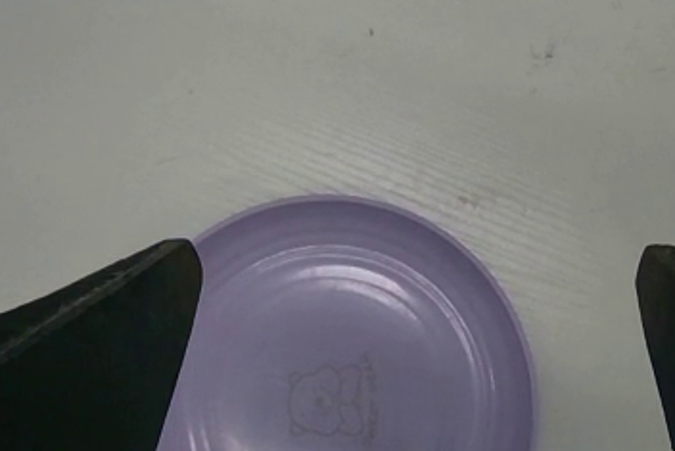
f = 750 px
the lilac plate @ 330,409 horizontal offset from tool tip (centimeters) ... left 5.0
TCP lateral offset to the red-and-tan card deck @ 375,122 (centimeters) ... can't see any red-and-tan card deck
